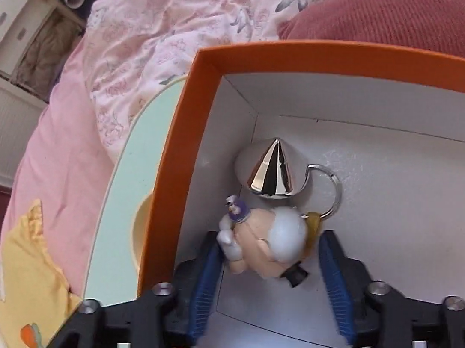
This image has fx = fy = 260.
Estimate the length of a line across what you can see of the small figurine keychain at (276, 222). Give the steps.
Real size ≈ 6.3 cm
Endpoints: (262, 277), (296, 151)
Apparent size = √((296 - 262)² + (277 - 151)²) = 131 px
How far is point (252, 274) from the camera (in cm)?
13.4
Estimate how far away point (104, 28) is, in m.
0.378
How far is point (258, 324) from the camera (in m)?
0.127
